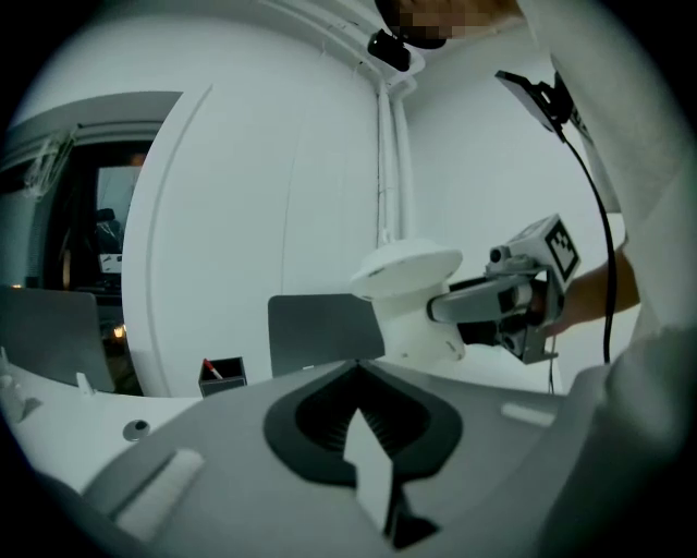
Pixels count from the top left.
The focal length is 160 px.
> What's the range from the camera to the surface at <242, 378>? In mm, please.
234 mm
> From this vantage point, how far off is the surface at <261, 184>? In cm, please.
51.1 cm
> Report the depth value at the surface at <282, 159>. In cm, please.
54.7 cm
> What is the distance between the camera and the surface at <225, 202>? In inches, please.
17.4 in
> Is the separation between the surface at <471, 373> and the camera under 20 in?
no
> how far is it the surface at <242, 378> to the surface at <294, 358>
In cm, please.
15.0 cm
